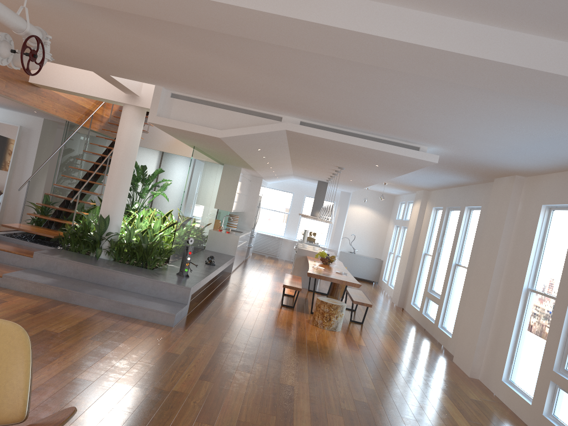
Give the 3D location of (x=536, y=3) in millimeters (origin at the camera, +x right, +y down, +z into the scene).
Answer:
(1148, -953, 2239)

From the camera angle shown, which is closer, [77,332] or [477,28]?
[477,28]

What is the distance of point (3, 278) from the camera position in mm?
5756

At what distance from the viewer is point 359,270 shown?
1465 cm

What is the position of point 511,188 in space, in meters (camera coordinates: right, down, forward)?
(2.98, -0.32, 6.45)

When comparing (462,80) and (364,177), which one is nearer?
(462,80)

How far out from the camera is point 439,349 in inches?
304

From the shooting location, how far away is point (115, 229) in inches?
276

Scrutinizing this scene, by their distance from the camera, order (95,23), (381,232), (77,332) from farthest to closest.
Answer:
(381,232)
(77,332)
(95,23)

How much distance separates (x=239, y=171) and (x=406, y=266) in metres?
4.33

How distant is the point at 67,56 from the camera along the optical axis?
5.29 m

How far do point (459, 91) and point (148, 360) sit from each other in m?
3.48

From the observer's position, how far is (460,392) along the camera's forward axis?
5.65 metres

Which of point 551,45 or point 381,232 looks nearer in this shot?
point 551,45

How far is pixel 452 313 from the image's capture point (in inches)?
320

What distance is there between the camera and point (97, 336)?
190 inches

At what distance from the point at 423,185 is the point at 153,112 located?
625 cm

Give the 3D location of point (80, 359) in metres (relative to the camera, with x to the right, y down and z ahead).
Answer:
(-1.73, 1.24, 4.18)

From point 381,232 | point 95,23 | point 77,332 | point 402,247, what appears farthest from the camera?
point 381,232

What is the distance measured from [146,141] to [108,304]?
6.25 metres

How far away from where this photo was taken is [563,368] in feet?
15.7

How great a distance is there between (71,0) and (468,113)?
308 centimetres

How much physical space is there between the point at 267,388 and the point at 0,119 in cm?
892
